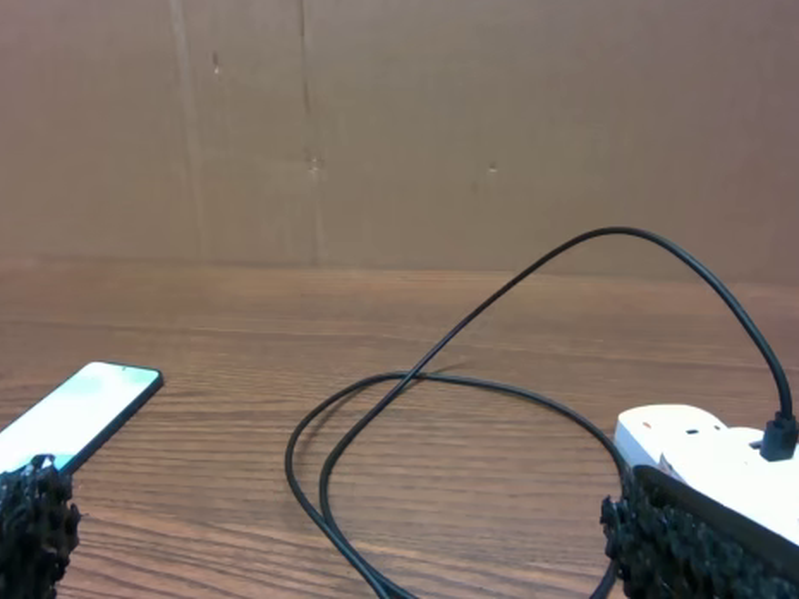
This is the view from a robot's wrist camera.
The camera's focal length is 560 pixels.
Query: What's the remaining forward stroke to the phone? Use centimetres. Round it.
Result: Approximately 24 cm.
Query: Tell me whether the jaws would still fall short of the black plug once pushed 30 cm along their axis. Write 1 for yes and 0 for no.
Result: 0
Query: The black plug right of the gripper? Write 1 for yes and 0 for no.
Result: 1
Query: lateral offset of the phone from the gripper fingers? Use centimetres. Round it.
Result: 21 cm to the left.
